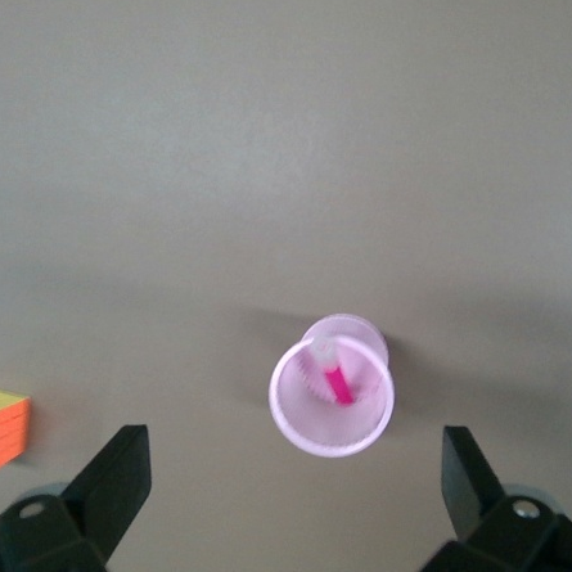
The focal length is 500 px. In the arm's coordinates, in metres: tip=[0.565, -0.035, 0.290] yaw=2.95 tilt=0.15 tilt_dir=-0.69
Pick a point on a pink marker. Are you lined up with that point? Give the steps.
Pink marker: at (321, 347)
Spot straight below the gripper: (354, 339)
Offset right in the image ≈ -0.017 m
Offset up in the image ≈ 0.005 m
Image right, in the arm's axes = (cos(yaw), sin(yaw)) = (cos(2.95), sin(2.95)) = (-0.982, 0.190)
Image up, in the arm's axes = (-sin(yaw), cos(yaw)) = (-0.190, -0.982)
Move = offset right · image right + offset up · image up = -0.017 · (-0.982, 0.190) + 0.005 · (-0.190, -0.982) = (0.016, -0.008) m
New position = tip + move = (0.565, -0.035) + (0.016, -0.008) = (0.581, -0.043) m
Length of the move = √(0.016² + (-0.008)²) = 0.018 m
Lined up (within 0.02 m)? 0.018 < 0.02, so yes
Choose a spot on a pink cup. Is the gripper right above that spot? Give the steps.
Pink cup: at (325, 427)
Spot straight below the gripper: (354, 339)
Offset right in the image ≈ -0.023 m
Offset up in the image ≈ -0.068 m
Image right, in the arm's axes = (cos(yaw), sin(yaw)) = (cos(2.95), sin(2.95)) = (-0.982, 0.190)
Image up, in the arm's axes = (-sin(yaw), cos(yaw)) = (-0.190, -0.982)
Move = offset right · image right + offset up · image up = -0.023 · (-0.982, 0.190) + (-0.068) · (-0.190, -0.982) = (0.036, 0.062) m
New position = tip + move = (0.565, -0.035) + (0.036, 0.062) = (0.601, 0.027) m
Length of the move = √(0.036² + 0.062²) = 0.072 m
Lined up (within 0.02 m)? 0.072 ≥ 0.02, so no
